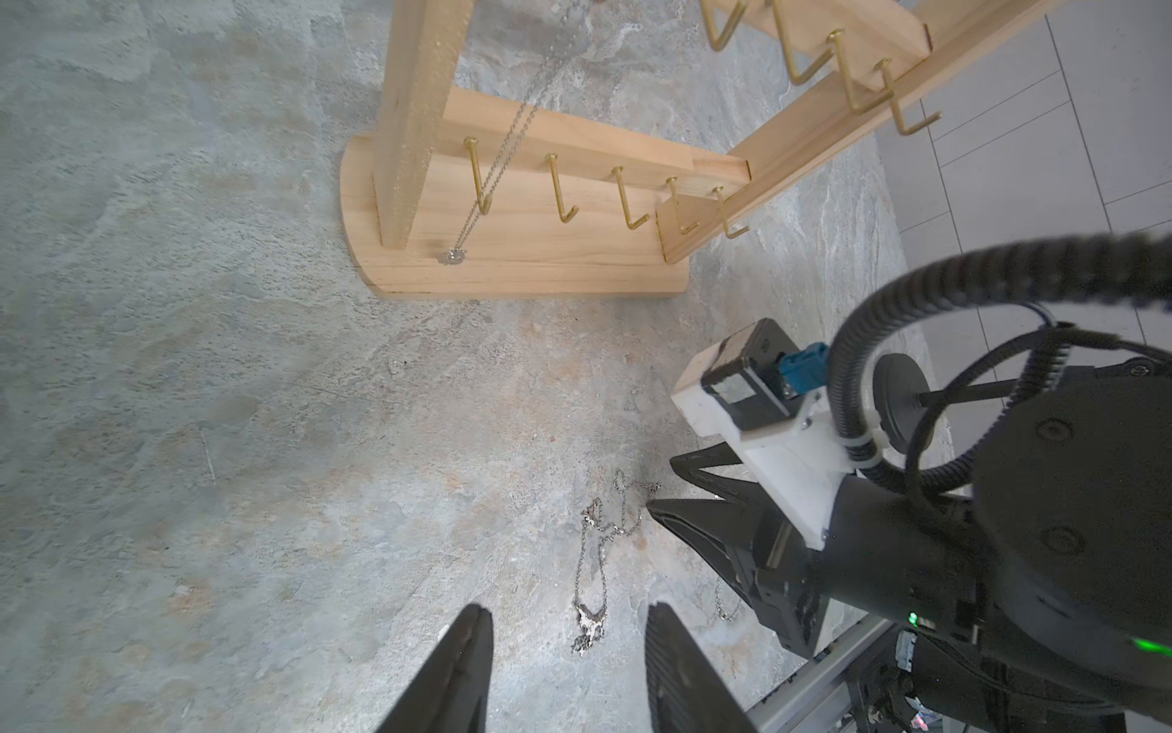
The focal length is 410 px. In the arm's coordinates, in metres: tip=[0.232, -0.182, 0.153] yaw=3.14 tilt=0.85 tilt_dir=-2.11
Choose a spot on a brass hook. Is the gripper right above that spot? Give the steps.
Brass hook: pixel (551, 159)
Where the gripper would land: (434, 547)
Error right in the image ≈ 0.022 m
Error up in the image ≈ 0.165 m
Image right, in the arm's axes = (cos(yaw), sin(yaw)) = (cos(3.14), sin(3.14)) = (-1.000, 0.002)
Image up, in the arm's axes = (-sin(yaw), cos(yaw)) = (-0.002, -1.000)
Move = error right × image right + error up × image up = 0.022 × (-1.000, 0.002) + 0.165 × (-0.002, -1.000) = (-0.022, -0.165) m
Target = tip + move = (0.232, -0.182) + (-0.022, -0.165) = (0.210, -0.347) m
Length of the move = √((-0.022)² + (-0.165)²) = 0.166 m
Lined up (within 0.02 m)? 0.166 ≥ 0.02, so no
